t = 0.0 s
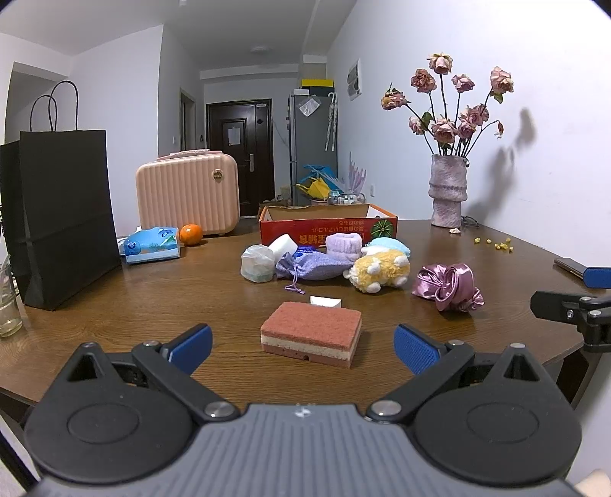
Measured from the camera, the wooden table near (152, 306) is 402 millimeters away.
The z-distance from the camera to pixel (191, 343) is 115 millimeters.
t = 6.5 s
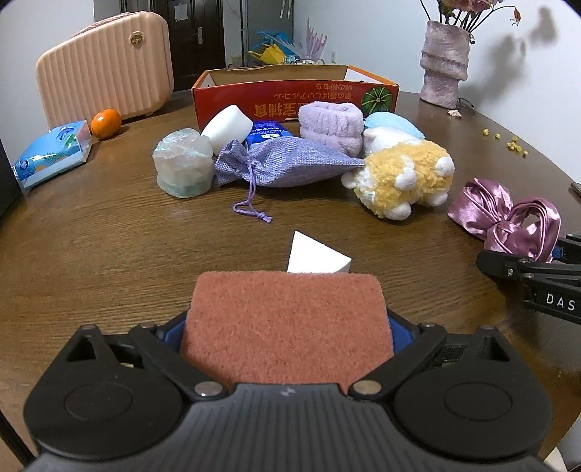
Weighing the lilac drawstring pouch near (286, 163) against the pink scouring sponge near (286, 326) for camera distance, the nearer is the pink scouring sponge.
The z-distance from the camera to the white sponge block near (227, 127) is 277 millimeters.
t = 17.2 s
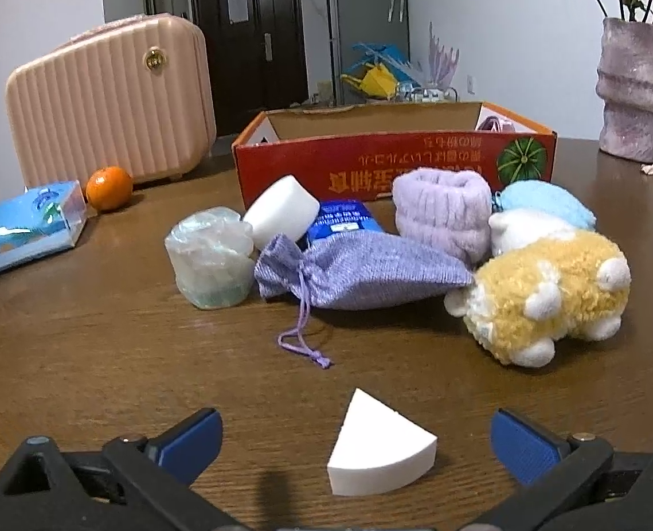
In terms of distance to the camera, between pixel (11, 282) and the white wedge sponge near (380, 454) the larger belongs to pixel (11, 282).
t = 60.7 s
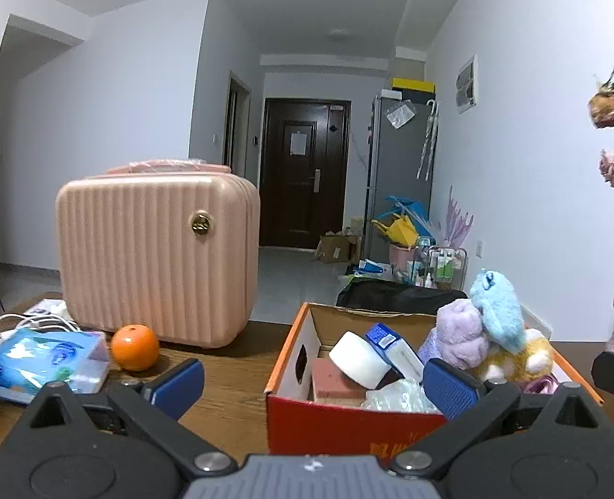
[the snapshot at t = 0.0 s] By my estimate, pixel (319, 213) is 864 millimeters from the camera.
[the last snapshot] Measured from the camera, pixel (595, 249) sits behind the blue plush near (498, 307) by 487 millimeters.
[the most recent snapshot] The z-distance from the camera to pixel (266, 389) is 257 millimeters.
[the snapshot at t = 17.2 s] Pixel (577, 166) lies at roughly 521 millimeters from the camera.
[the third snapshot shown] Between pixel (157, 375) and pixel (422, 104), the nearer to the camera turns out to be pixel (157, 375).
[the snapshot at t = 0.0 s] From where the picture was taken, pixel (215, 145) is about 4614 millimeters away.
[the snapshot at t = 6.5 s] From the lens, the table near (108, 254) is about 194 millimeters away.
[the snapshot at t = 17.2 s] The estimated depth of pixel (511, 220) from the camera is 258 millimeters.
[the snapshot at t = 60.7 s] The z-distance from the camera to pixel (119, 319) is 434 millimeters.
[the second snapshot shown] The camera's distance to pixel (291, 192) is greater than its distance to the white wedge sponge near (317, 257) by 85 millimeters.
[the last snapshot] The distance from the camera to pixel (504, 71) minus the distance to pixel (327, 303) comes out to -1484 millimeters.
